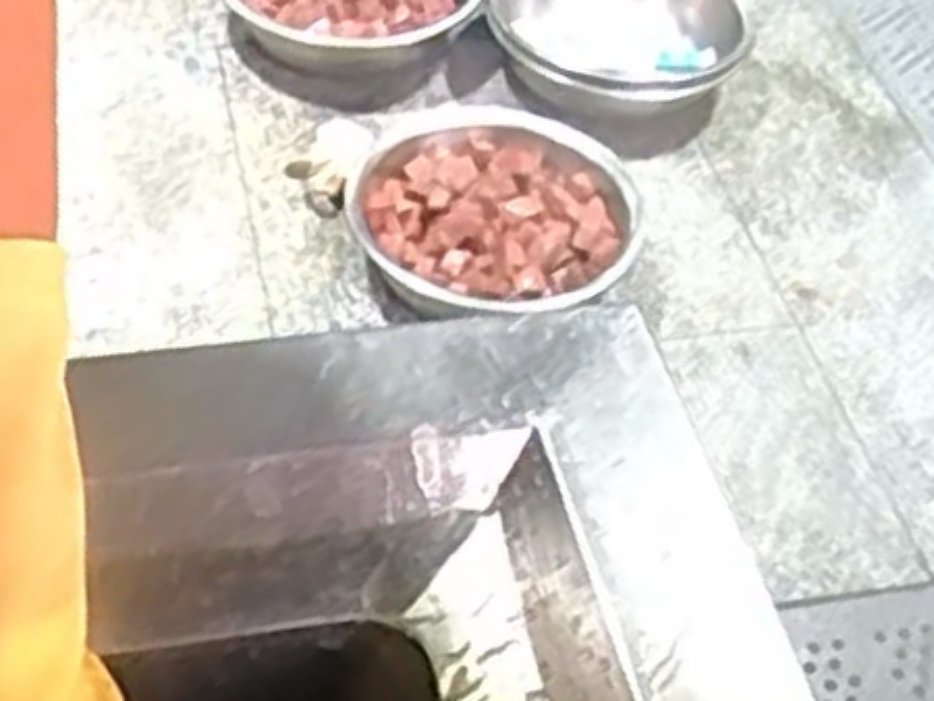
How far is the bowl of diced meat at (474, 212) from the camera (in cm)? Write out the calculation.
Opposite edges: (345, 210), (640, 210)
True size ≈ 35.0 cm
Apparent size = 640 − 345 = 295 px
Focal length ≈ 1400 px
Depth = focal length × true size / apparent size = 1400 × 35.0 / 295 = 166.1 cm
